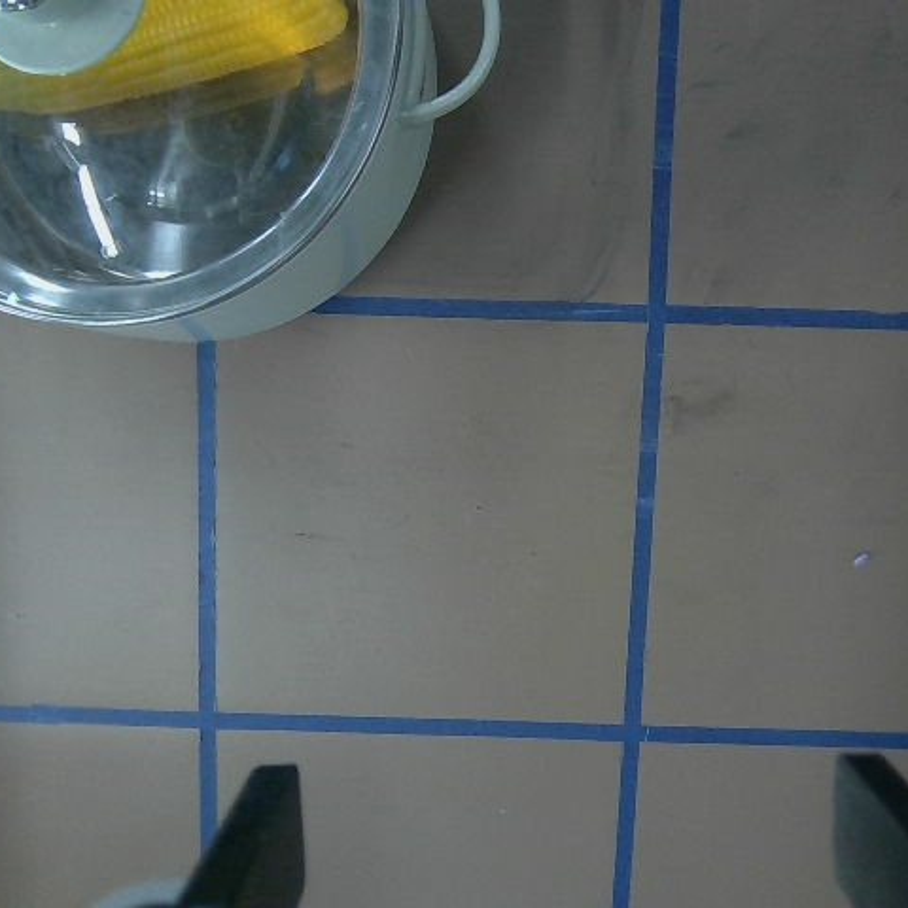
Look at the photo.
[INFO] range to the lid located at column 123, row 190 from gripper tips (meters): 0.372
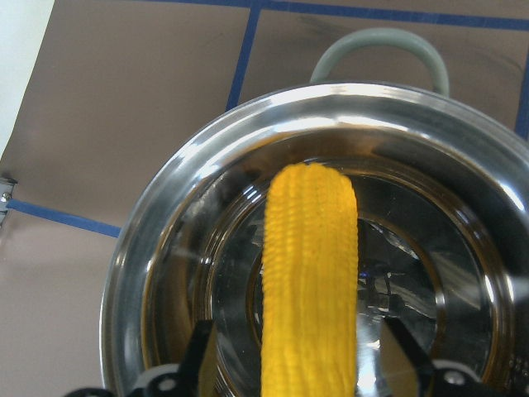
[INFO] range to the corn located at column 311, row 214 from gripper tips (meters): 0.076
